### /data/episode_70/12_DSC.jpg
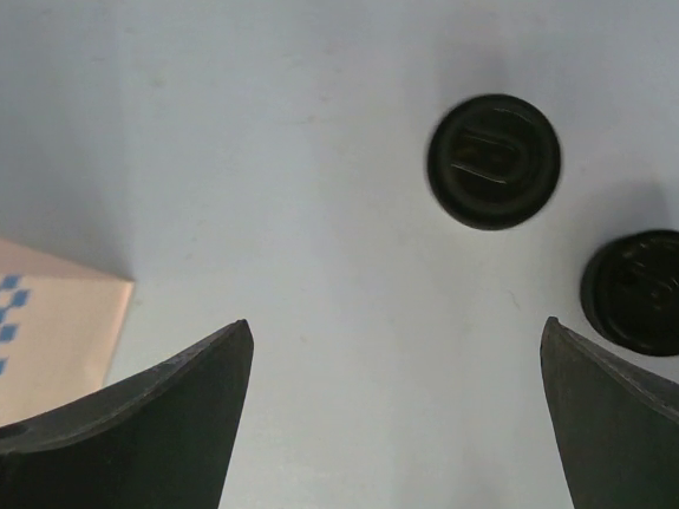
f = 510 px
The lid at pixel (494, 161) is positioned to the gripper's right.
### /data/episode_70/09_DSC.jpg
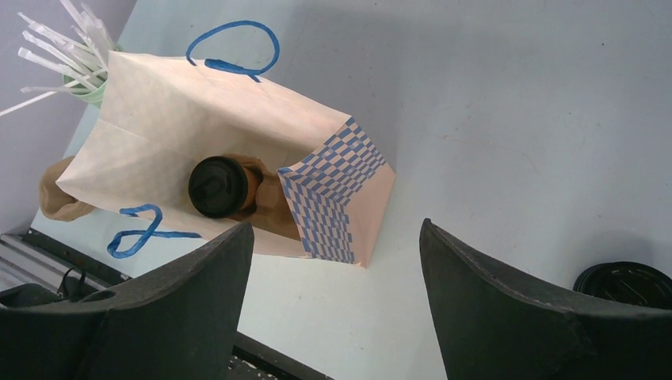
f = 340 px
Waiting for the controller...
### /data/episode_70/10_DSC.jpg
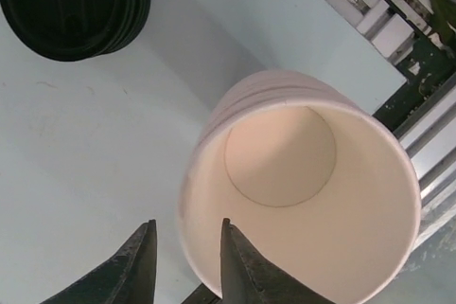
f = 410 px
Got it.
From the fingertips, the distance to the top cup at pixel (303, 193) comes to 102 millimetres.
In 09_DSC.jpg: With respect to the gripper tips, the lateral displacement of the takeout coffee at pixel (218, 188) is 164 millimetres to the left.
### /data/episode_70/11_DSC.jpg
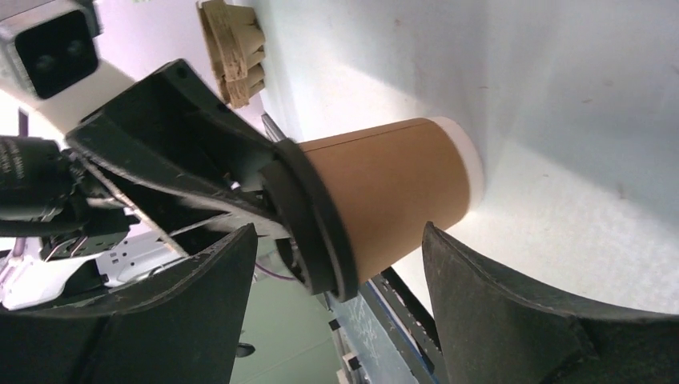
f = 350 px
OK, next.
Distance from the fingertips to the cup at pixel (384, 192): 30 millimetres.
